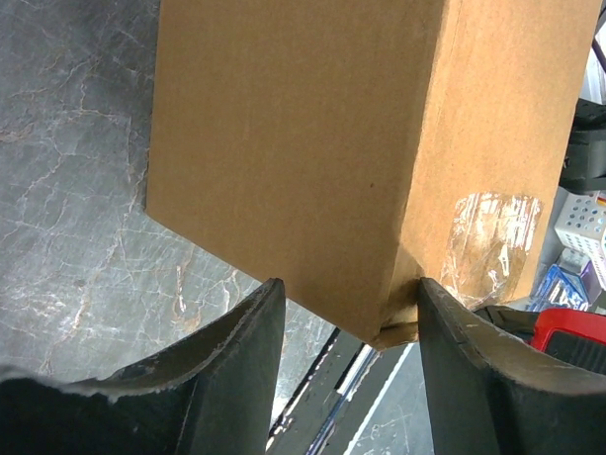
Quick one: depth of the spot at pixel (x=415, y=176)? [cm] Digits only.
12.1
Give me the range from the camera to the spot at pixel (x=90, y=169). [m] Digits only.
0.247
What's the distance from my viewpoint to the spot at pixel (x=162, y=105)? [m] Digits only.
0.241
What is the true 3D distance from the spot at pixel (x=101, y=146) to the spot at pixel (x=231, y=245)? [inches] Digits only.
4.4
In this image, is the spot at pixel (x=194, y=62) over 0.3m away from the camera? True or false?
False.
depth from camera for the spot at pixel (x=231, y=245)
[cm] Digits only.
19.0
